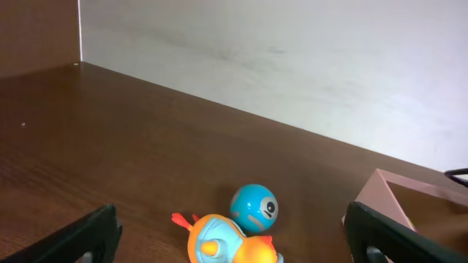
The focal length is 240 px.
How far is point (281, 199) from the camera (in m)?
0.37
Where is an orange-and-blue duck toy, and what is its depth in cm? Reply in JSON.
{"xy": [220, 244], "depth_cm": 22.0}
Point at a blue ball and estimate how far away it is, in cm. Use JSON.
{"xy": [254, 204], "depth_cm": 27.2}
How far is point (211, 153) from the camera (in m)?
0.43
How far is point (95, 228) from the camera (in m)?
0.08
